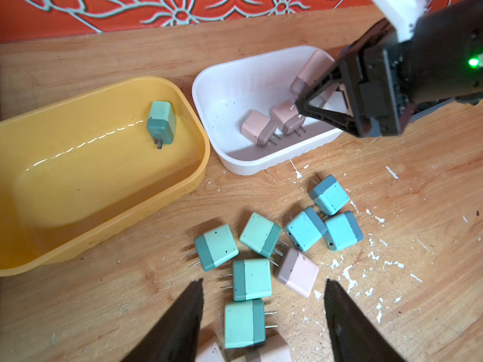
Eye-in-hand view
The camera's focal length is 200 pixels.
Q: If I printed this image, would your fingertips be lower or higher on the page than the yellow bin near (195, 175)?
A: lower
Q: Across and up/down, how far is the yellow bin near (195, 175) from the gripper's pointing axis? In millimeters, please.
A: 78 to the left; 20 down
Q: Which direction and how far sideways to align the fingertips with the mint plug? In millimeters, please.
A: 19 to the left
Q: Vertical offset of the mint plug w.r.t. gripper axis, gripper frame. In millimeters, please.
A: 152 down
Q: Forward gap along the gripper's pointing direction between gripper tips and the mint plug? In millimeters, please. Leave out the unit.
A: 69
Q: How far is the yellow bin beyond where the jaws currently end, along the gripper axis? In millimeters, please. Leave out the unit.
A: 150
